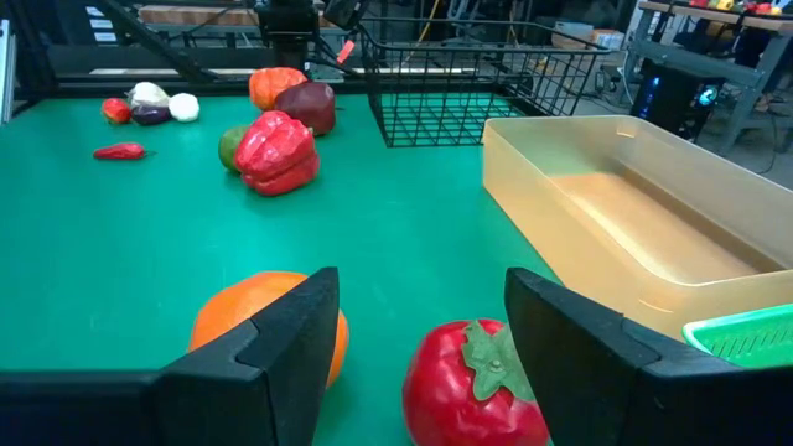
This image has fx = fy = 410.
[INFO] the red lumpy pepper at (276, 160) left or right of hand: left
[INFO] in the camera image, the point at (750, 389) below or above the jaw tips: below
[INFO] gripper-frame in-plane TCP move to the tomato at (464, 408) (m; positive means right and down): [0.016, 0.066]
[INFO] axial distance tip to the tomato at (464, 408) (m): 0.023
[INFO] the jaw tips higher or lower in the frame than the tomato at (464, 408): higher
